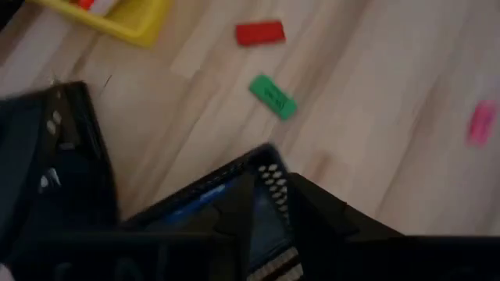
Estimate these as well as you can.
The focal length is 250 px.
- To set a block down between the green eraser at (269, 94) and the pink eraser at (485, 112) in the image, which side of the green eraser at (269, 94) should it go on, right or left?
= right
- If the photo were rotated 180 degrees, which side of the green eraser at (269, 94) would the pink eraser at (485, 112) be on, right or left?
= left
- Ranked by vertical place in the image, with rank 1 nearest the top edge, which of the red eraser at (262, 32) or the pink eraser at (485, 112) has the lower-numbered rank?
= the red eraser
